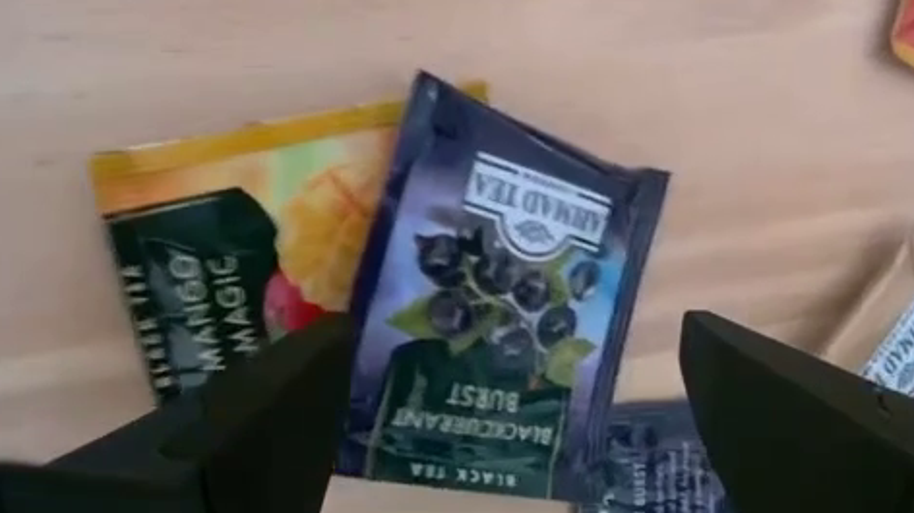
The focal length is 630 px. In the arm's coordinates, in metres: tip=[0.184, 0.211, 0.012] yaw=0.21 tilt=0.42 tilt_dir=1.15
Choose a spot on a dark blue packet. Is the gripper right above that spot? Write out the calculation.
Dark blue packet: at (512, 221)
Spot straight below the gripper: (488, 325)
Gap right in the picture ≈ 0.005 m
Gap up in the picture ≈ 0.022 m
Picture right, in the arm's axes = (cos(yaw), sin(yaw)) = (cos(0.21), sin(0.21)) = (0.978, 0.208)
Picture up, in the arm's axes = (-sin(yaw), cos(yaw)) = (-0.208, 0.978)
Move = gap right · picture right + gap up · picture up = 0.005 · (0.978, 0.208) + 0.022 · (-0.208, 0.978) = (0.000, 0.023) m
Goal = tip + move = (0.184, 0.211) + (0.000, 0.023) = (0.184, 0.234) m
Distance to move = √(0.000² + 0.023²) = 0.023 m
Lined up (within 0.02 m)? 0.023 ≥ 0.02, so no
